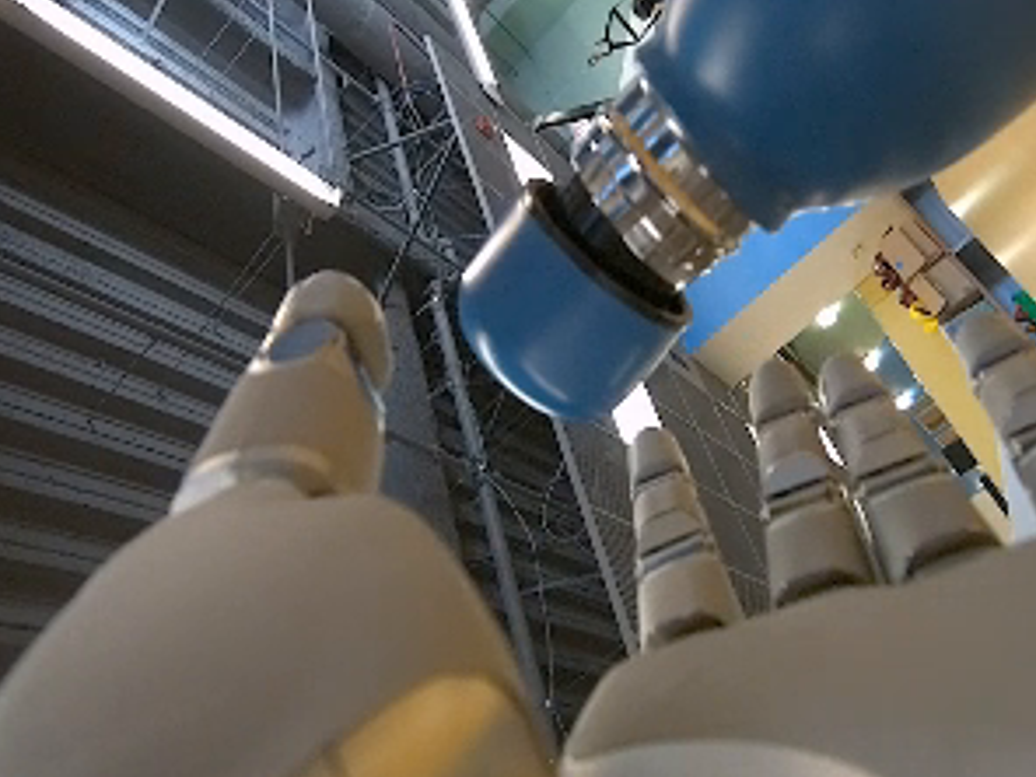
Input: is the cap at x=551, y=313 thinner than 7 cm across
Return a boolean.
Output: True
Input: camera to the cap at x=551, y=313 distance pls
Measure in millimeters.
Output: 147 mm.
